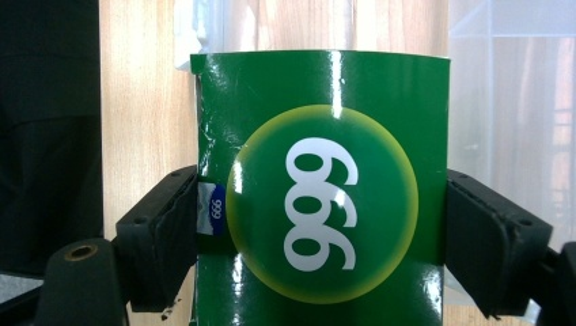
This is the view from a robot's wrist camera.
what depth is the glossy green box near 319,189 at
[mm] 79 millimetres
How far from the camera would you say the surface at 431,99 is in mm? 80 millimetres
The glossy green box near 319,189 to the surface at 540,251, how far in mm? 50 millimetres
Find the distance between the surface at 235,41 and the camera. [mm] 248 millimetres
